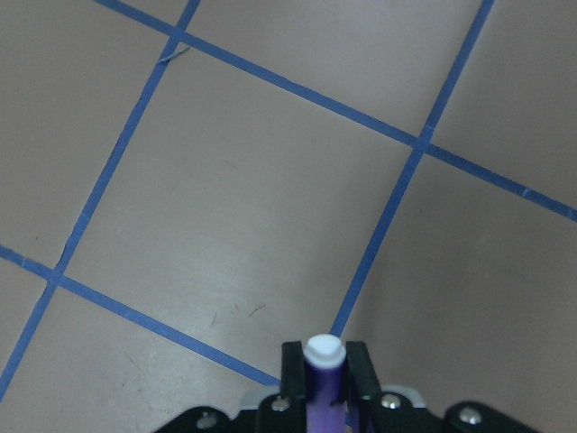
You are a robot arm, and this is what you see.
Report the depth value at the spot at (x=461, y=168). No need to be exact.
~37 centimeters

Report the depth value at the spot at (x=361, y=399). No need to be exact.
~12 centimeters

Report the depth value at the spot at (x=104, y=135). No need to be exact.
~39 centimeters

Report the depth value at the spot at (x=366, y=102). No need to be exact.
~38 centimeters

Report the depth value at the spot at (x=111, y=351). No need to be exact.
~37 centimeters

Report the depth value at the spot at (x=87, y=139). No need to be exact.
~39 centimeters

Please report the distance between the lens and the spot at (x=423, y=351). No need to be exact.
~36 centimeters

